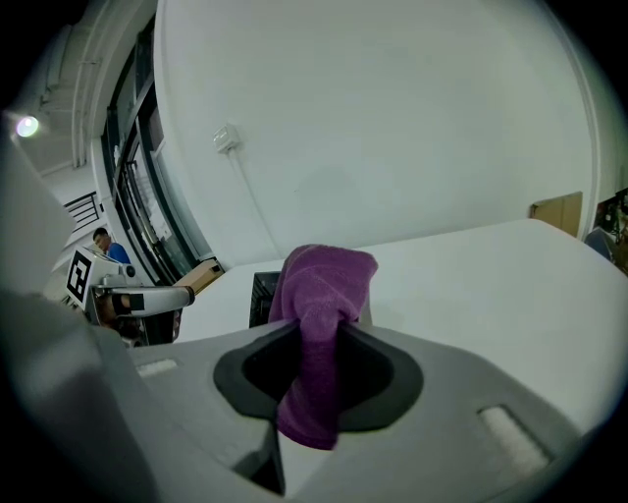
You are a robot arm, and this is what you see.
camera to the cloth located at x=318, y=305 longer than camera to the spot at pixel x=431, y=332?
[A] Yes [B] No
[B] No
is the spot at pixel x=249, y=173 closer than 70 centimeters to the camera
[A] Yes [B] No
[A] Yes
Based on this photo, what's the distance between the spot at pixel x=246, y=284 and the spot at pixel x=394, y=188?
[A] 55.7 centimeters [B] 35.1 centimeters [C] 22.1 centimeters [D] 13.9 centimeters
[A] 55.7 centimeters
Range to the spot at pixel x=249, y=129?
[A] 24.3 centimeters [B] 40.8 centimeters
[B] 40.8 centimeters
